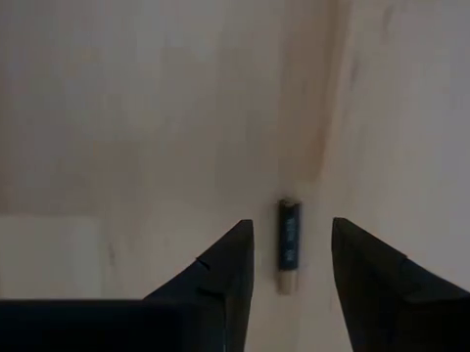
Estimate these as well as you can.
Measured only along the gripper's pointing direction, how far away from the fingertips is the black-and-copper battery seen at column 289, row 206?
~2.9 centimetres
